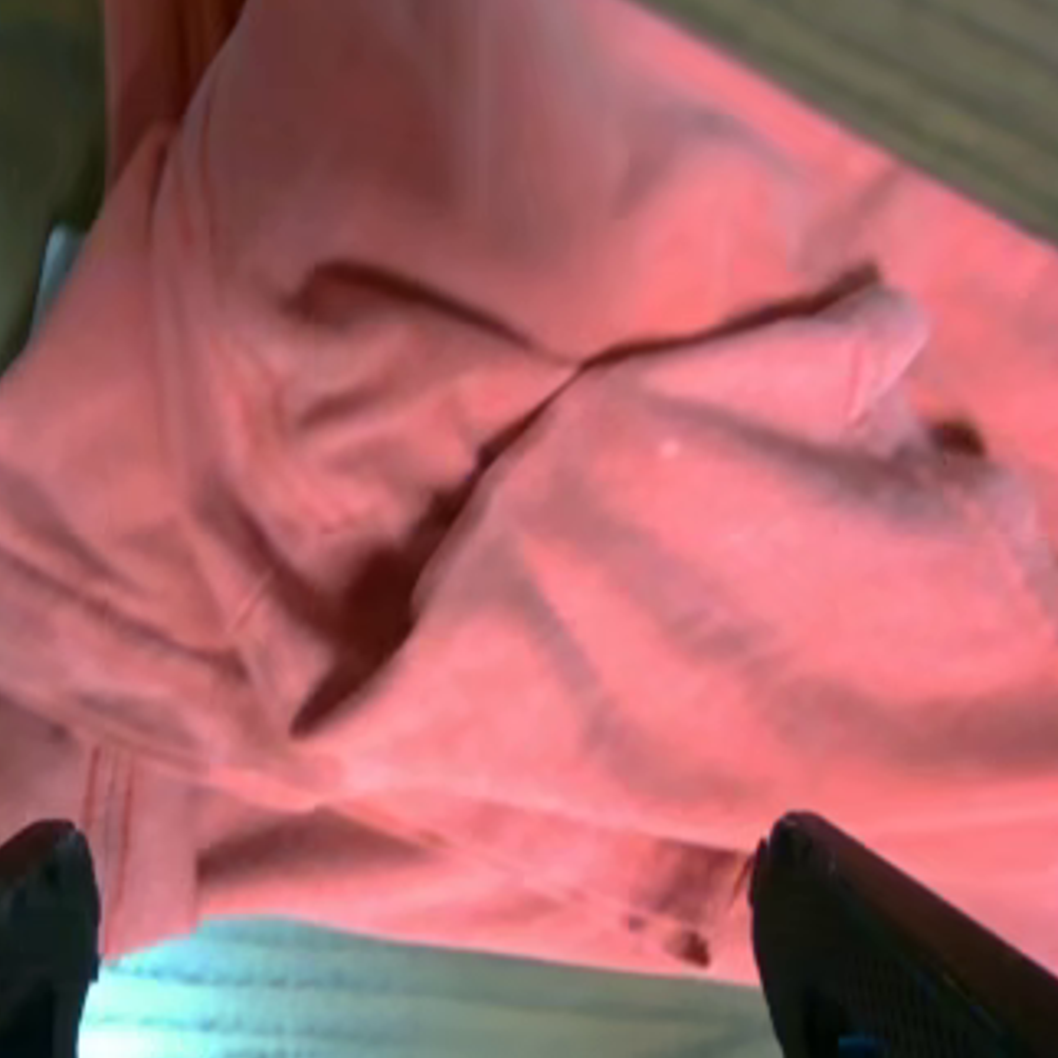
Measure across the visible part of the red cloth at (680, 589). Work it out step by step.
True size ≈ 19.7 cm
Endpoints: (657, 971), (713, 52)
Size in the image = √((713 - 657)² + (971 - 52)²) = 921 px
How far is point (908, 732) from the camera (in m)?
0.218
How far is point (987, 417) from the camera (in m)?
0.244
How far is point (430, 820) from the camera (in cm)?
20.3
